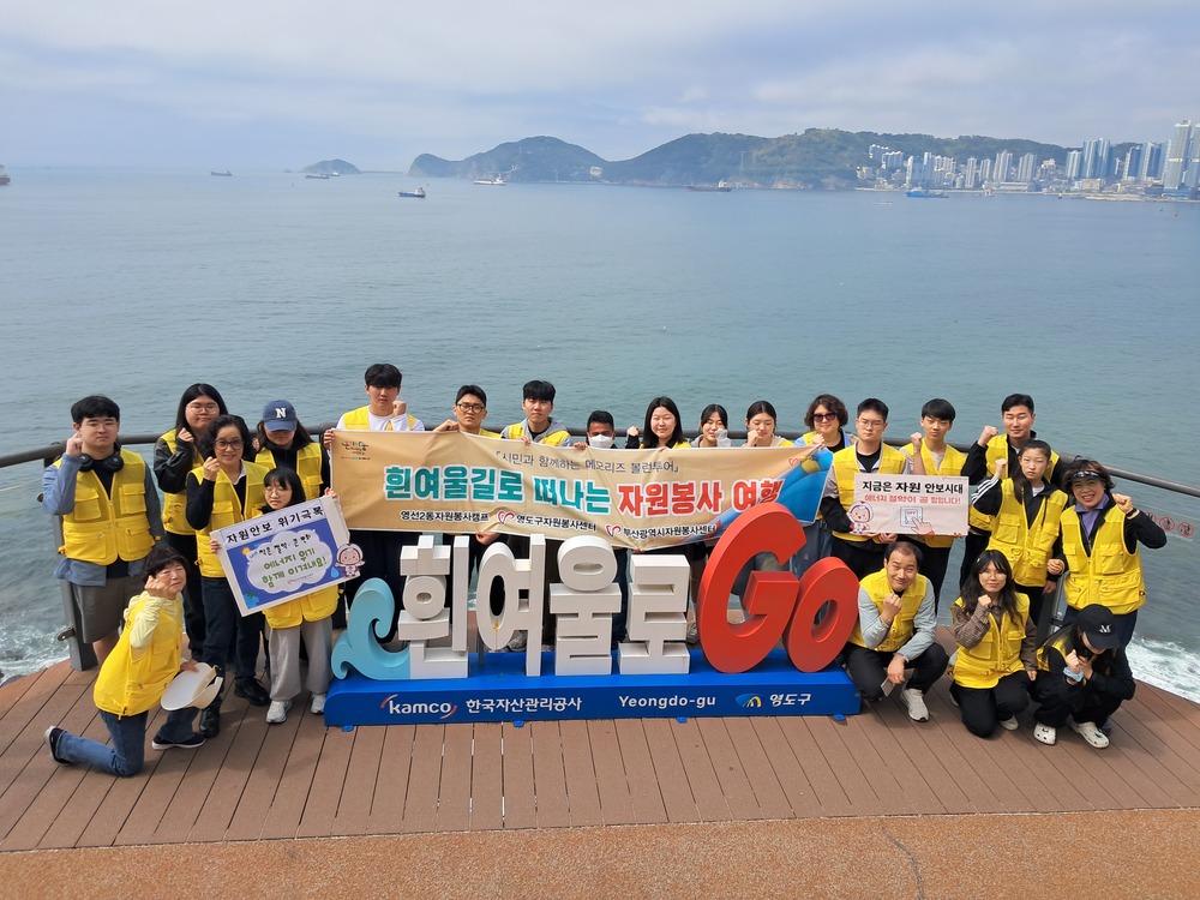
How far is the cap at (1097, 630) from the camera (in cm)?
495.0
